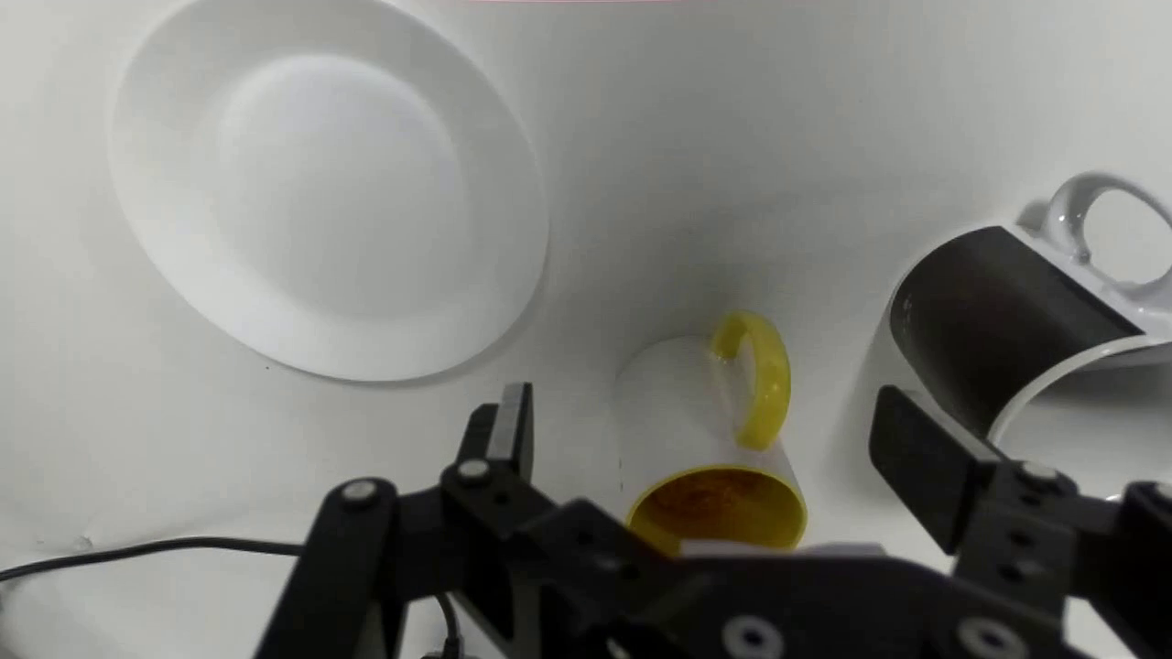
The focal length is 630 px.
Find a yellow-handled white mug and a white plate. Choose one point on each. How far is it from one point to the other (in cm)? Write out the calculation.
Yellow-handled white mug: at (668, 413), depth ≈ 29.6 cm
White plate: at (340, 192), depth ≈ 29.7 cm
Gap across the image ≈ 18.8 cm
Depth gap = 29.7 - 29.6 = 0.1 cm
Distance = √(gap across the image² + depth gap²) = √(18.8² + 0.1²) = 18.8 cm
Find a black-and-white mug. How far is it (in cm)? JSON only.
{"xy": [1012, 311], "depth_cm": 26.0}
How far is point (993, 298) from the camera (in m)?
0.271
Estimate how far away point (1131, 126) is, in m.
0.283
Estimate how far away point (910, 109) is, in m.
0.278
